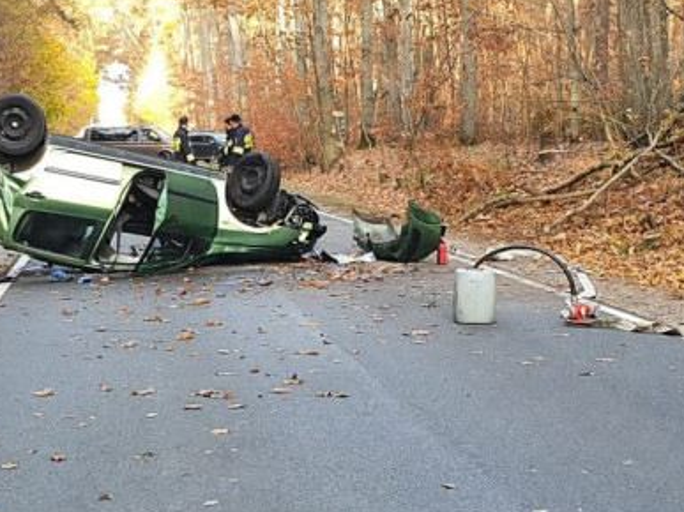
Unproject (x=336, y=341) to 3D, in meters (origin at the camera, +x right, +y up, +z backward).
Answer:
(-0.05, -0.74, -10.94)

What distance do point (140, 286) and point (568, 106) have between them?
24.0 m

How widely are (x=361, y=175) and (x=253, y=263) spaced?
2028 cm

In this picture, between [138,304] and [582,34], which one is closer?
[138,304]

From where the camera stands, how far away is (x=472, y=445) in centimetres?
727

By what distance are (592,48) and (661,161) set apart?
1633 cm

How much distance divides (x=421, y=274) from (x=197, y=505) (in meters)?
9.92

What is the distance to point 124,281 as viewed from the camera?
15858 millimetres

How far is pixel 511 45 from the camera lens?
34.2 m

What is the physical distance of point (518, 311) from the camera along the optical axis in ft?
41.6

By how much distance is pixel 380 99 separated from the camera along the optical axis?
5357 cm

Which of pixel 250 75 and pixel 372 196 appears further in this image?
pixel 250 75

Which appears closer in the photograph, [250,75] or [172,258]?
[172,258]

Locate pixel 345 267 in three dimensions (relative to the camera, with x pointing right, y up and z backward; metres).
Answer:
(0.03, -0.15, -16.63)

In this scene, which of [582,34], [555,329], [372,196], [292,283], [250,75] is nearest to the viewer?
[555,329]

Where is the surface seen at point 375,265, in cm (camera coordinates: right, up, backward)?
(42, -13, -1679)

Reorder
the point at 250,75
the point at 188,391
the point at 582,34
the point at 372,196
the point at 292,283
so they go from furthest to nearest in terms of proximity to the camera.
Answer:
1. the point at 250,75
2. the point at 582,34
3. the point at 372,196
4. the point at 292,283
5. the point at 188,391

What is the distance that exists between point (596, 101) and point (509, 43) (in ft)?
31.9

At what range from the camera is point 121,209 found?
15.6 m

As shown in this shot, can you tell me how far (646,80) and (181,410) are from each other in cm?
1675

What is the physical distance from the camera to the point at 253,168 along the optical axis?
1667 cm

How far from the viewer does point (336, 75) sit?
60.5 metres

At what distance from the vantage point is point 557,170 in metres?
28.1
